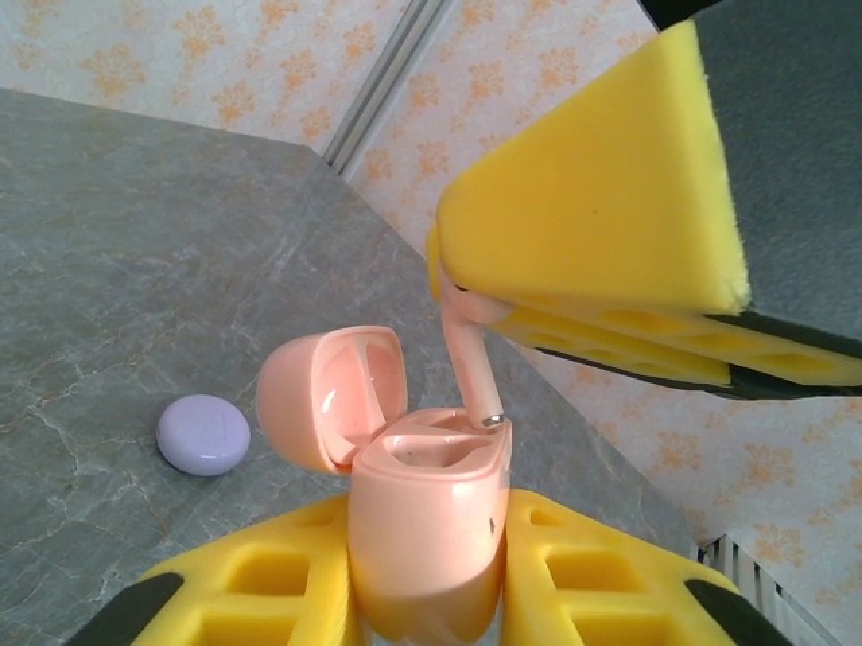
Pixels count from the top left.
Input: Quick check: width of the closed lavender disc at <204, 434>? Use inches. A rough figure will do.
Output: Probably around 2 inches.
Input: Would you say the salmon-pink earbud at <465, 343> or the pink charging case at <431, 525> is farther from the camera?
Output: The salmon-pink earbud.
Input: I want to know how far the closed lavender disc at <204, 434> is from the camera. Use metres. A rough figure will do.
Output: The closed lavender disc at <204, 434> sits about 0.28 metres away.
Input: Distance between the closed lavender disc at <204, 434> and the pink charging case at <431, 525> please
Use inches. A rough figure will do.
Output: Looks like 10 inches.
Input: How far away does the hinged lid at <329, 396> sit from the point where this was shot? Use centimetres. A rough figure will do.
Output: Looks like 8 centimetres.
